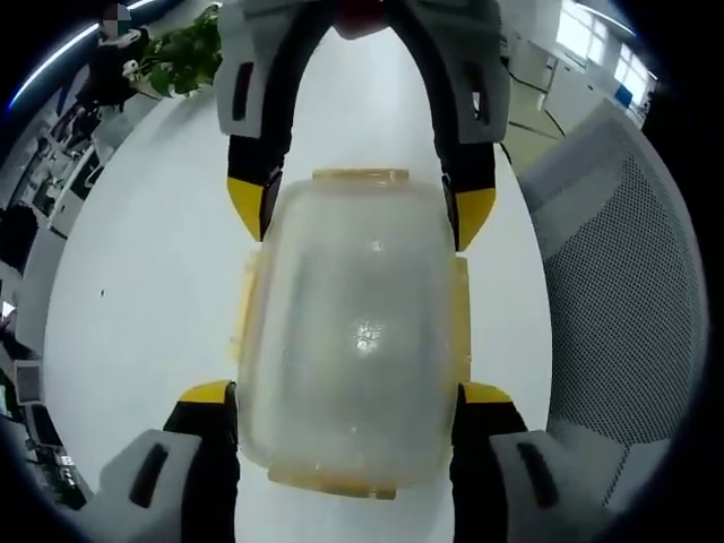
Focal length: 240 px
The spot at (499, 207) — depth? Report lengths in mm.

206

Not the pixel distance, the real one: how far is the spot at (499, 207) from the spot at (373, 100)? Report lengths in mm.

248

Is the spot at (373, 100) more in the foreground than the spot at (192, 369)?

No

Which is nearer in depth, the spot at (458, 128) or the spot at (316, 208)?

spot at (458, 128)

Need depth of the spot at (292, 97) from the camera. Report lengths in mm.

87

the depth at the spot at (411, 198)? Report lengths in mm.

191

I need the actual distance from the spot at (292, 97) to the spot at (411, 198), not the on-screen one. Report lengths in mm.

131

